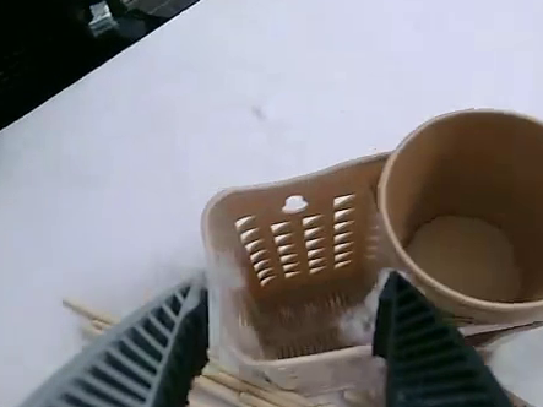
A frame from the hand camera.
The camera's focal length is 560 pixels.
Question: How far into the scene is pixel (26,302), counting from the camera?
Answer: around 35.4 cm

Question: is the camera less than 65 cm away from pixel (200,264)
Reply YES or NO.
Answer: YES

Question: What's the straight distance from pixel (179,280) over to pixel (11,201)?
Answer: around 13.3 cm

